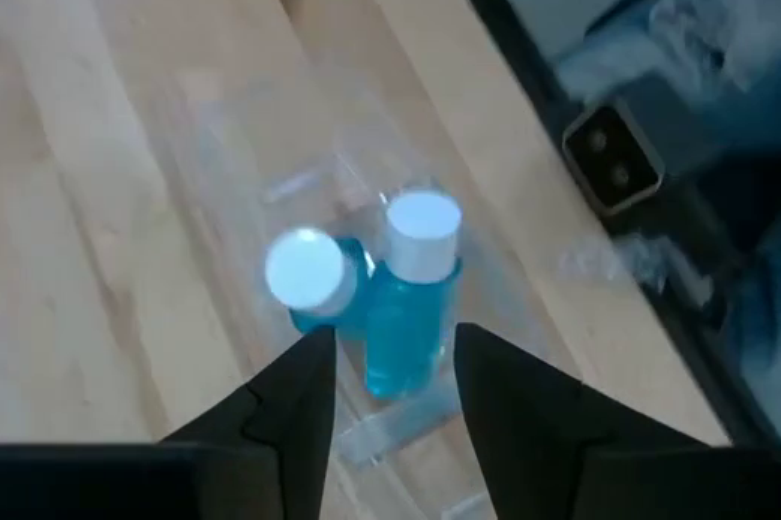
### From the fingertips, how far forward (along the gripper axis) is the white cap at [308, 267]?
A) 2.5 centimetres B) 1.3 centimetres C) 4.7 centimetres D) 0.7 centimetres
A

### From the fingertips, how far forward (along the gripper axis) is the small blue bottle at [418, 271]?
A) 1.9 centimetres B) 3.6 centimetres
B

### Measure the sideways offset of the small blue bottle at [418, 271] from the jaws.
right 1.1 centimetres

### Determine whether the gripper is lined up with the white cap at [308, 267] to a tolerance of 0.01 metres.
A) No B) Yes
A

